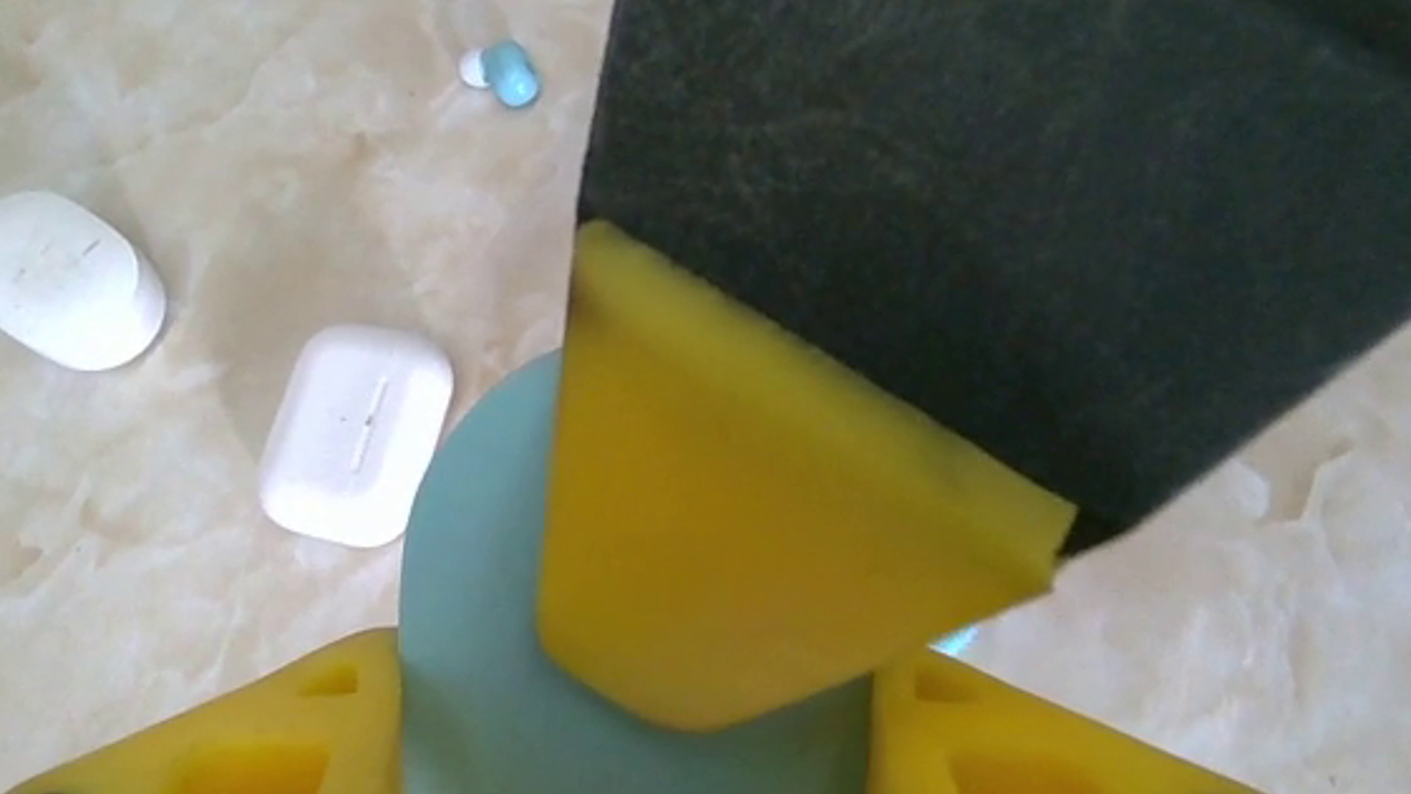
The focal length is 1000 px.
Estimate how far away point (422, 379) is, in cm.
26.7
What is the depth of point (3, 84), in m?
0.332
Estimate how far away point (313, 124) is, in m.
0.322
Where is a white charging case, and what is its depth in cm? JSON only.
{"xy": [361, 412], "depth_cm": 26.2}
